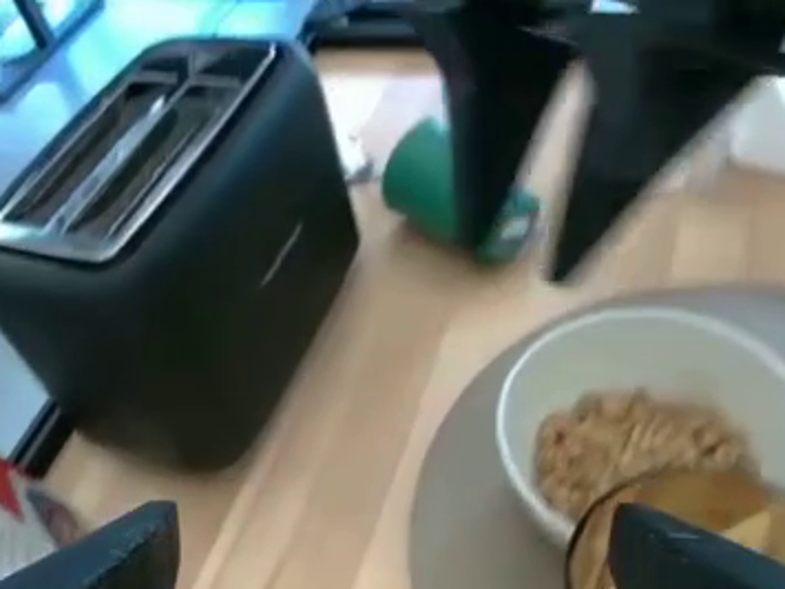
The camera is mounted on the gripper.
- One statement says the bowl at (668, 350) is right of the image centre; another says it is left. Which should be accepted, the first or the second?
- The first.
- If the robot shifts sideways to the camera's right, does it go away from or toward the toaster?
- Away from.
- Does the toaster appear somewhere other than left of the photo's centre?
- No.
